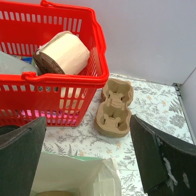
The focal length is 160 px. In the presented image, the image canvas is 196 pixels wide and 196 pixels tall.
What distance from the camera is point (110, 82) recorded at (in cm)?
57.0

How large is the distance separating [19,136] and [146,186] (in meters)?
0.089

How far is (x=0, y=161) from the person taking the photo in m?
0.072

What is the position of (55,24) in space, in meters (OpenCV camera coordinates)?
(-0.134, -0.232, 0.501)

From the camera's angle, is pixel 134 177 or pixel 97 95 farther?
pixel 97 95

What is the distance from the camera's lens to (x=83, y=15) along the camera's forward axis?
0.491 meters

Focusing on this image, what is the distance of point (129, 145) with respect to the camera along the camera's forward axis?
1.616 ft

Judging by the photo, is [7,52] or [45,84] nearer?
[45,84]

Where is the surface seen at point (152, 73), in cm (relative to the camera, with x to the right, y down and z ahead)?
(23.2, -10.4, 69.7)

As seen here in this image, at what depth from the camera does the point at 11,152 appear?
0.267ft

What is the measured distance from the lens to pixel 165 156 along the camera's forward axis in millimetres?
83

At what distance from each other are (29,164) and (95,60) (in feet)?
0.943

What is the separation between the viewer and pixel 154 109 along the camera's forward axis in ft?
1.985

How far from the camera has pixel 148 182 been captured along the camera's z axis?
0.349 ft

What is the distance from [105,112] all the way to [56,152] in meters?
0.185

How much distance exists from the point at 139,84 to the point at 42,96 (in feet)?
1.490

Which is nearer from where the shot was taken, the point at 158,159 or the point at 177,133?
the point at 158,159
